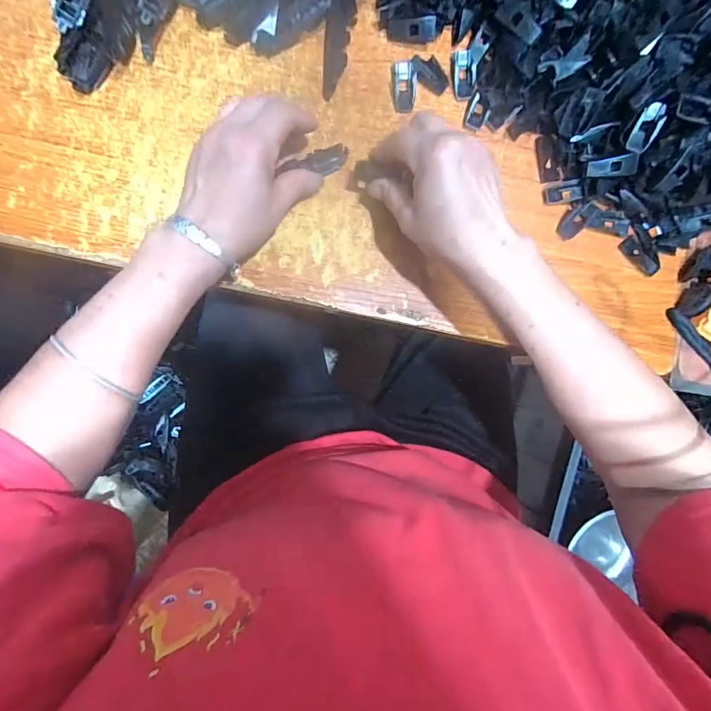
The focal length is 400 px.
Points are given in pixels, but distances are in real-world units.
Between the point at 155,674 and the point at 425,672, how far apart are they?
0.115 metres

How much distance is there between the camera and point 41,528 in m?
0.223

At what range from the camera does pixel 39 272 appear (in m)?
0.708

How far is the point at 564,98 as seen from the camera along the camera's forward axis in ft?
1.159

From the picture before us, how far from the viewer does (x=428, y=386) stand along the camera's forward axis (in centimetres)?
47.4

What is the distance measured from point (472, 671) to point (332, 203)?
341 mm

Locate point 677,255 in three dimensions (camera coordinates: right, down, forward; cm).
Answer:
(31.2, -9.6, 39.1)

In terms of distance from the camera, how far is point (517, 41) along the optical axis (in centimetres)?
34.2

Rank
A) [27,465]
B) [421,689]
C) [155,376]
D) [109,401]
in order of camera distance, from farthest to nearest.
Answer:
[155,376] → [109,401] → [27,465] → [421,689]

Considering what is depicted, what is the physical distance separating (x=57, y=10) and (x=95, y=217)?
158mm

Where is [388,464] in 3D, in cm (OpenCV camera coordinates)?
(3.2, 10.5, 38.9)

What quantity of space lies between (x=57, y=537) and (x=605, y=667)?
283 mm

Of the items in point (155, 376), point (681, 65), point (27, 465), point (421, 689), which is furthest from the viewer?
point (155, 376)

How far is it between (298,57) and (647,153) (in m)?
0.320

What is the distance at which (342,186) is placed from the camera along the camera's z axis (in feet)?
1.197

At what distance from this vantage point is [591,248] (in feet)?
1.253

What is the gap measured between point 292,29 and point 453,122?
16.3 centimetres

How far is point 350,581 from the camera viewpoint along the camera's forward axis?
22.2cm

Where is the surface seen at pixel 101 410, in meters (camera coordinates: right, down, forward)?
(-0.169, 0.036, 0.268)

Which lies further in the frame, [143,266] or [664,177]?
[664,177]

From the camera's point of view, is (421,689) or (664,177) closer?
(421,689)

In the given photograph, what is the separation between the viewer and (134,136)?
13.81 inches

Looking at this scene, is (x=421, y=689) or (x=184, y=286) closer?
(x=421, y=689)
